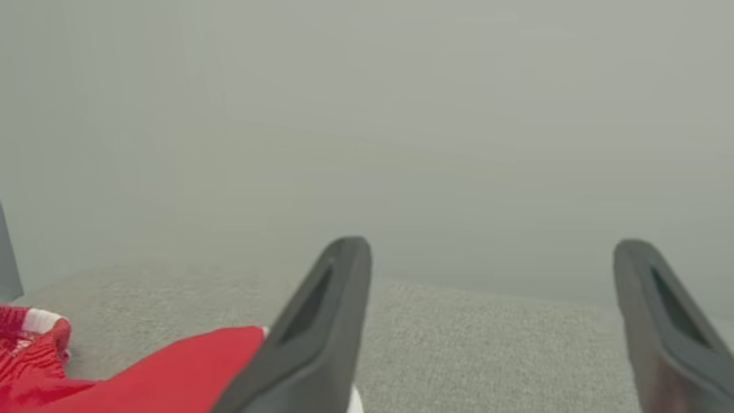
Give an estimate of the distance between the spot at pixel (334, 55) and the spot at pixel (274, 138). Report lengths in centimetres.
11.8 cm or so.
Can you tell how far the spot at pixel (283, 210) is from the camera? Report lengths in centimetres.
Estimated at 76.6 cm.
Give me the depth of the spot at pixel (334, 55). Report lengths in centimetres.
About 67.7 cm from the camera.
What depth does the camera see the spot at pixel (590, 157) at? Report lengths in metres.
Estimated at 0.631 m.
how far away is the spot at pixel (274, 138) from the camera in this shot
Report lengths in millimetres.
Roughly 735 mm from the viewpoint.
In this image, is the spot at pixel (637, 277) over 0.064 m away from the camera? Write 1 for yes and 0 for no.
1
